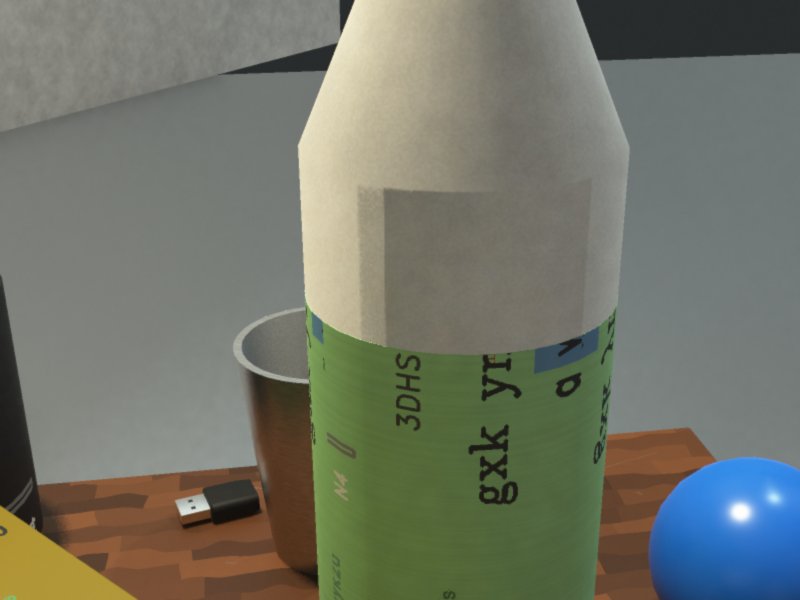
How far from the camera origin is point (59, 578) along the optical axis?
304 mm

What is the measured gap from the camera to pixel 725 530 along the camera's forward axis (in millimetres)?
317

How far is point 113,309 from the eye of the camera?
222.6 cm

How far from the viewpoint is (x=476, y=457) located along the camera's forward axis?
230 mm

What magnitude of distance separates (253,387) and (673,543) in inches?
5.83

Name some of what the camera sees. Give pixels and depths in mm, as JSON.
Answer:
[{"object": "plug", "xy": [219, 502], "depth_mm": 419}]

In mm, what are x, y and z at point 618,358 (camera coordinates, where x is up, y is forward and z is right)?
(-112, 1989, 418)

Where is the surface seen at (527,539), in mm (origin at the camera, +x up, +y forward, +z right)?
(-56, 242, 30)

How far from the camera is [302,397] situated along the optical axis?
34.9 centimetres

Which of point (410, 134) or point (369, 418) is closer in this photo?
point (410, 134)

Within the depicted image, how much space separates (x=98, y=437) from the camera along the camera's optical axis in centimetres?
173.3

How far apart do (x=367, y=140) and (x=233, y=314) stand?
6.609 ft

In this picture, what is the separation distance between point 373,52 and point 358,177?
0.03 metres

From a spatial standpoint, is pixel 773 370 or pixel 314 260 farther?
pixel 773 370

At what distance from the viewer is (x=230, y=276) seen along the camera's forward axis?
239.6 cm

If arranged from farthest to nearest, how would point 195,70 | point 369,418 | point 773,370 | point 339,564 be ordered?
point 195,70 > point 773,370 > point 339,564 > point 369,418

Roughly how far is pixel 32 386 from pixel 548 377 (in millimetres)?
1824

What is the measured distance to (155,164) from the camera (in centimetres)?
328.3
